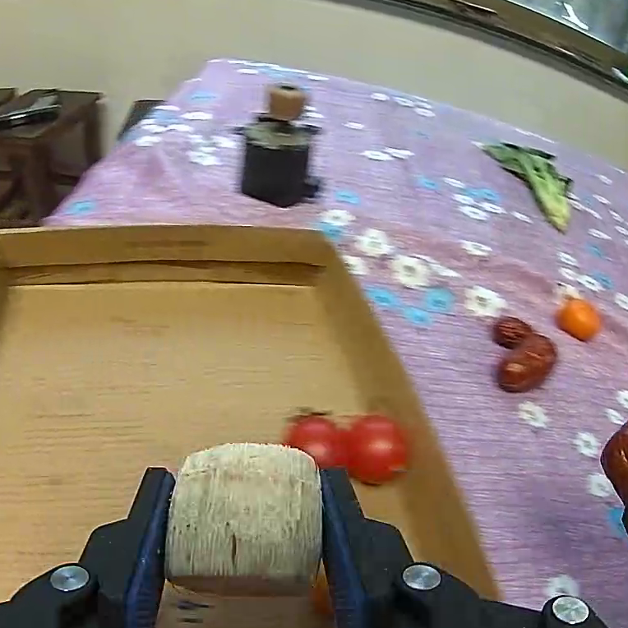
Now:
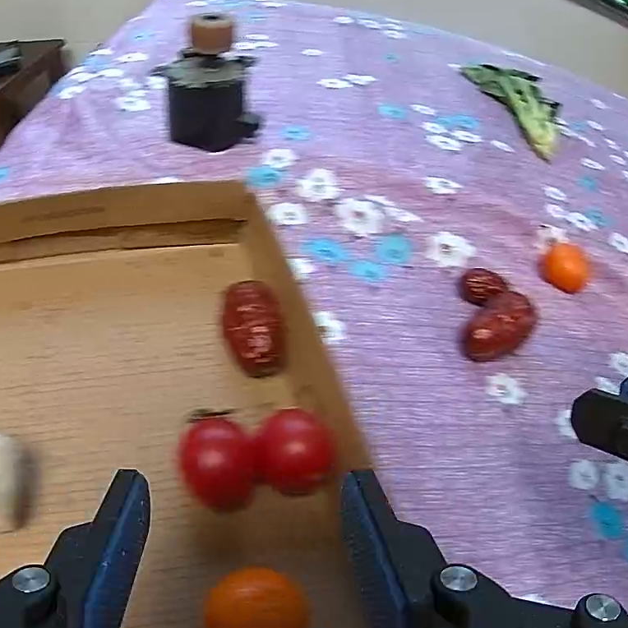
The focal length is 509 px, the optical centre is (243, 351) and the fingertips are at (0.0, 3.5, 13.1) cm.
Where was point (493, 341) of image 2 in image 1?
[524, 374]
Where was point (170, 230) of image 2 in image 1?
[255, 269]
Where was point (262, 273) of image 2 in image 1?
[336, 312]
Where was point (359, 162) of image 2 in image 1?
[404, 225]
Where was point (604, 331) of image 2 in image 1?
[612, 373]
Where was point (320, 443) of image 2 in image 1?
[402, 443]
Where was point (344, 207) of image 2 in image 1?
[397, 262]
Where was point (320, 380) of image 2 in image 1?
[394, 396]
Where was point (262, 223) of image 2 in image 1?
[339, 269]
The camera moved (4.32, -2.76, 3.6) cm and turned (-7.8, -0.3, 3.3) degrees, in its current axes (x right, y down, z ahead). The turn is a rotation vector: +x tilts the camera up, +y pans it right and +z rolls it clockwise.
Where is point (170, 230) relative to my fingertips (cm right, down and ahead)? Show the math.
Match in image 1: (255, 269)
Lens distortion: small
Corrected for the turn = (255, 269) rotated by (7.8, 0.3, -3.3) degrees = (251, 195)
Disparity in x = 251 − 170 = 81 px
Pixels from centre = 251 − 243 = 8 px
Depth = (focal length × move right − pixels from centre × move ahead) ÷ disparity = (509 × 4.32 − 8 × 3.6) ÷ 81 = (2198.88 − 28.8) ÷ 81 = 2170.08 ÷ 81 = 26.8 cm
Right of the camera ≈ -4.0 cm
Down from the camera ≈ -6.5 cm
Offset = (right, down, depth) − fingertips = (-4.0, -6.5, 26.8) − (0.0, 3.5, 13.1) = (-4.0, -10.0, 13.7) cm
Would closing now pinch that exact spot? no
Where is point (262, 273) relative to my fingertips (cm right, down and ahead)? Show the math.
Match in image 1: (336, 312)
Lens distortion: small
Corrected for the turn = (336, 312) rotated by (7.8, 0.3, -3.3) degrees = (336, 236)
Disparity in x = 336 − 262 = 74 px
Pixels from centre = 336 − 243 = 93 px
Depth = (focal length × move right − pixels from centre × move ahead) ÷ disparity = (509 × 4.32 − 93 × 3.6) ÷ 74 = (2198.88 − 334.8) ÷ 74 = 1864.08 ÷ 74 = 25.2 cm
Right of the camera = (x − centre x) × depth ÷ focal length = (262 − 243) × 25.2 ÷ 509 = 0.9 cm
Down from the camera = (y − centre y) × depth ÷ focal length = (273 − 351) × 25.2 ÷ 509 = -3.9 cm
Offset = (right, down, depth) − fingertips = (0.9, -3.9, 25.2) − (0.0, 3.5, 13.1) = (0.9, -7.4, 12.1) cm
Would closing now pinch that exact spot? no
